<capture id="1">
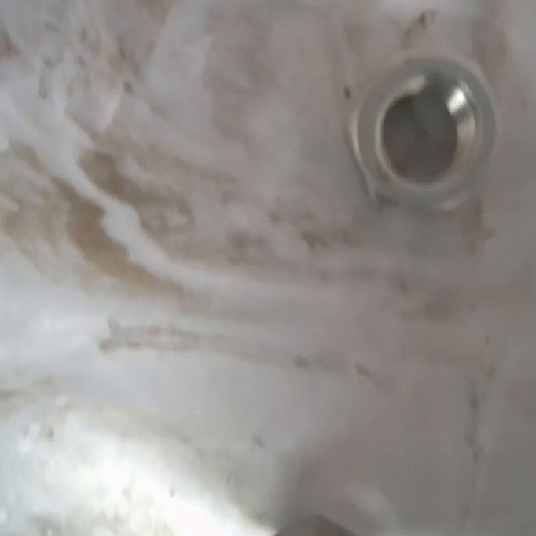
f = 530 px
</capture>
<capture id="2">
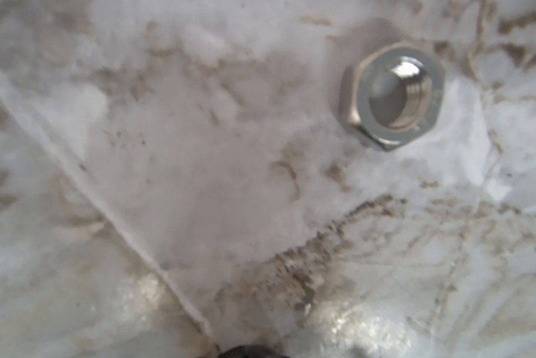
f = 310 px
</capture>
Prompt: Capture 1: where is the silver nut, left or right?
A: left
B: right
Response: B

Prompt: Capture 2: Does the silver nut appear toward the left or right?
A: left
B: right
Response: B

